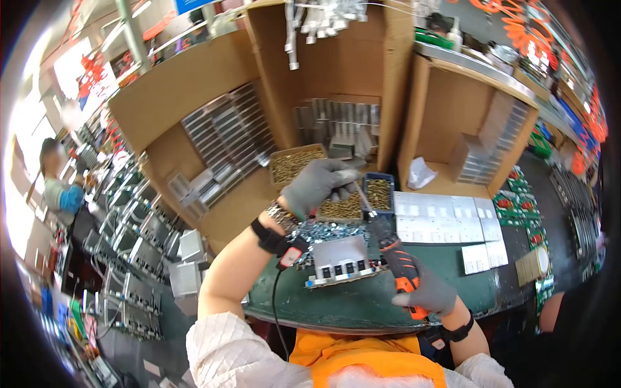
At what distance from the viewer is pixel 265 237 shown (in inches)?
11.79

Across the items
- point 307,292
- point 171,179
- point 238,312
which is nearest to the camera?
point 238,312

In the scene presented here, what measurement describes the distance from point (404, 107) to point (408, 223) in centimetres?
32.4

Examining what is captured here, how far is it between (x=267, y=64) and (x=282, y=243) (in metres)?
0.419

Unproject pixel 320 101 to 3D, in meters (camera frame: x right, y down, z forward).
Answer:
(0.035, -0.290, 0.636)

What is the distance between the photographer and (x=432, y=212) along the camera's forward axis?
20.68 inches

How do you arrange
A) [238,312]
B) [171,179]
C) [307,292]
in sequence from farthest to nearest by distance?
[171,179] → [307,292] → [238,312]

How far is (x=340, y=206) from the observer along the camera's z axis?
570mm

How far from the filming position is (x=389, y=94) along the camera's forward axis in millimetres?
397

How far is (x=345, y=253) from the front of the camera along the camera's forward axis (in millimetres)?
380

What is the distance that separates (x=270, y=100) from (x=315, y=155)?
0.729ft

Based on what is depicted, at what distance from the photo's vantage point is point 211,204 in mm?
632

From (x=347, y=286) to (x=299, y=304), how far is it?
13.2 cm

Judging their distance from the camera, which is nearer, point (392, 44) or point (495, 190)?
point (392, 44)

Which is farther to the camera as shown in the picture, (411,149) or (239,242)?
(411,149)

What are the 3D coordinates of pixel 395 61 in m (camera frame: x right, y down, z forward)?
(0.182, -0.267, 0.333)

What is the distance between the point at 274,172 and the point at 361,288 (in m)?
0.410

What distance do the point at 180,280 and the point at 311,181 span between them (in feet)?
1.520

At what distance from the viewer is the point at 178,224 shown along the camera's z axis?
0.591m

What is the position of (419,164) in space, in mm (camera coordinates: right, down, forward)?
(390, -79, 635)

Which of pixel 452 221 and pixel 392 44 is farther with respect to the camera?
pixel 452 221

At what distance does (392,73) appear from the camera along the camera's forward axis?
35.5 centimetres

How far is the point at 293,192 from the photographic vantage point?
307mm
